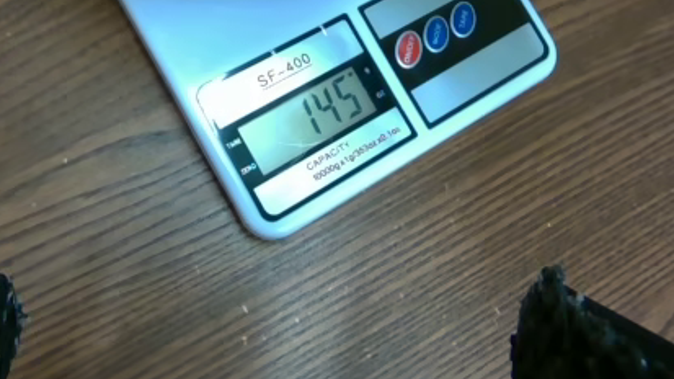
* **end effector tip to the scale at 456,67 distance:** 15.0 centimetres
